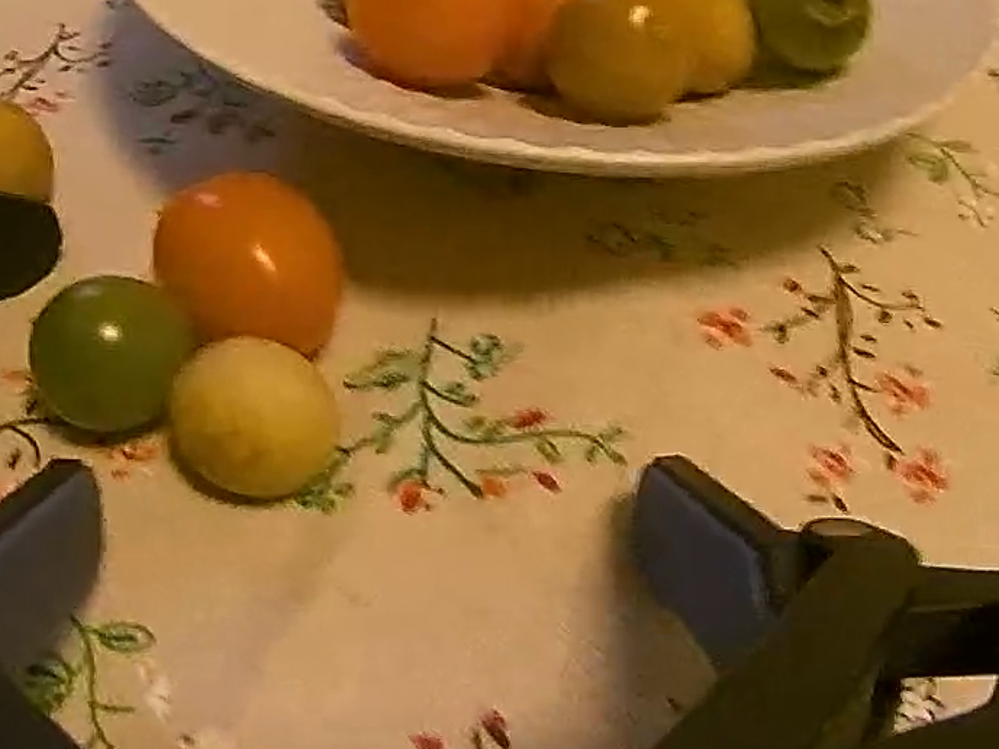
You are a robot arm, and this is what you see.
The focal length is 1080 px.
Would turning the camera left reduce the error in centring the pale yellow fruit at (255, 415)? Yes
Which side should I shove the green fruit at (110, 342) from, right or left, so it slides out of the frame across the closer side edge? Right
